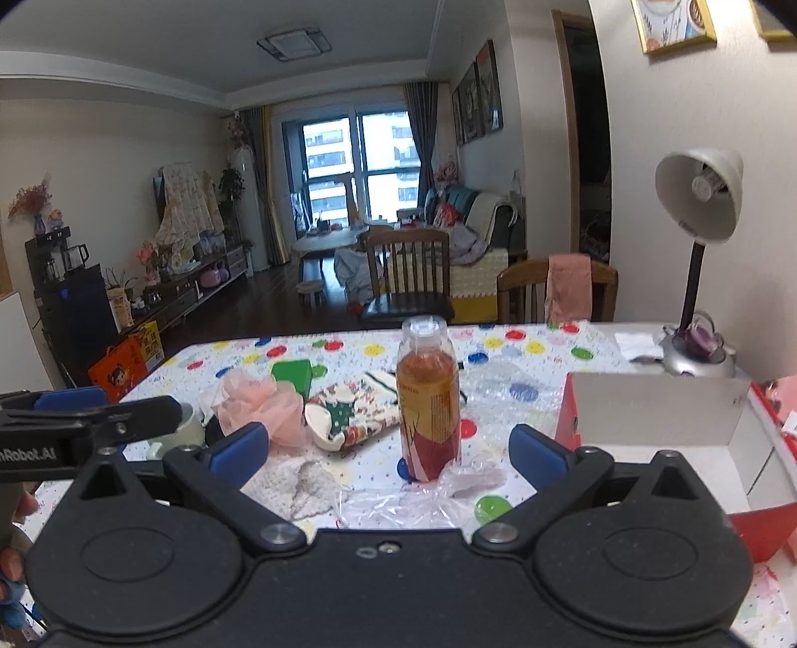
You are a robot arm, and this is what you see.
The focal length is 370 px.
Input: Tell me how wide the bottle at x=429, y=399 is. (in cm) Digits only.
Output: 6.1
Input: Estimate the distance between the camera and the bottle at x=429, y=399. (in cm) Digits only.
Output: 35.2
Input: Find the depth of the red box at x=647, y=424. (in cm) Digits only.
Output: 36.9
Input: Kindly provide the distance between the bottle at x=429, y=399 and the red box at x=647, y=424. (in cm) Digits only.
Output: 28.3
